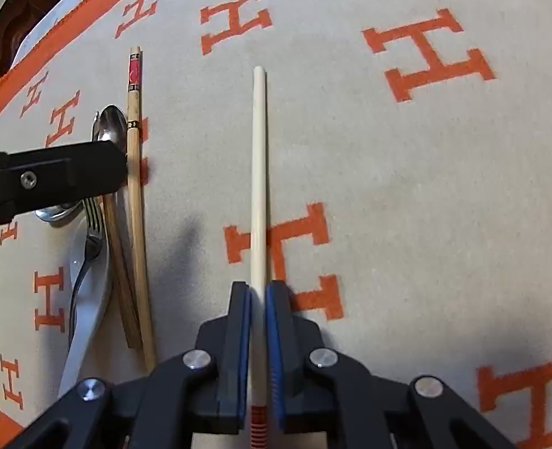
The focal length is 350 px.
| the surface at x=425, y=40 observed depth (m) | 0.125 |
| the surface at x=392, y=288 observed depth (m) | 0.113 |
| the surface at x=339, y=356 observed depth (m) | 0.081 |
